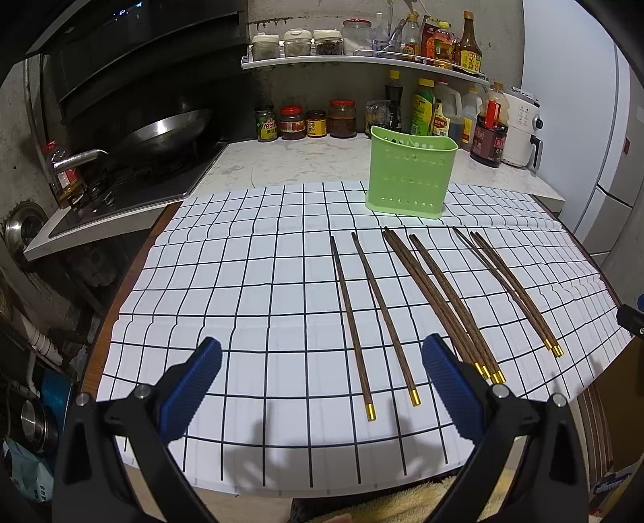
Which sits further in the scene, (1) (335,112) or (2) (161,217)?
(1) (335,112)

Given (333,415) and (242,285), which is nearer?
(333,415)

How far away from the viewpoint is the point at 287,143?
720mm

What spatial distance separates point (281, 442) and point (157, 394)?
0.156 metres

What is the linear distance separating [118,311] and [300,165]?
505mm

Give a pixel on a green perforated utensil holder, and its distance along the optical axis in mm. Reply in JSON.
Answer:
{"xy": [411, 179], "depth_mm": 361}

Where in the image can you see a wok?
(161, 133)

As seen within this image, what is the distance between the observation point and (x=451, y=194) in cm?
46.5

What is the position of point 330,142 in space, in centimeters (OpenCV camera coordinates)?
(2.8, -40.6, 70.7)

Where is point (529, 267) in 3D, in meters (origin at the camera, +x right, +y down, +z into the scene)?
(0.348, -0.006, 0.307)

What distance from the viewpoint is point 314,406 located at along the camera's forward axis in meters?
0.200

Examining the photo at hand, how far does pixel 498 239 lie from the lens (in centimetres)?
35.7

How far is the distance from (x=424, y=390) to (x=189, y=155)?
77.9cm

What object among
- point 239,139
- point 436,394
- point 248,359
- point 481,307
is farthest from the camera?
point 239,139

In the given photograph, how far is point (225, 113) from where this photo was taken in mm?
691

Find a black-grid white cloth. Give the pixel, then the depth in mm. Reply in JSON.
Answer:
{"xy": [242, 282], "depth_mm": 307}

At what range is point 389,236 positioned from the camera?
1.169 ft

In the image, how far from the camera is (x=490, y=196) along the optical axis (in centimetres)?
47.1

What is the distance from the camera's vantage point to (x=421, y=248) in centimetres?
33.8

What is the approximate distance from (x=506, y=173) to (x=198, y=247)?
889 mm
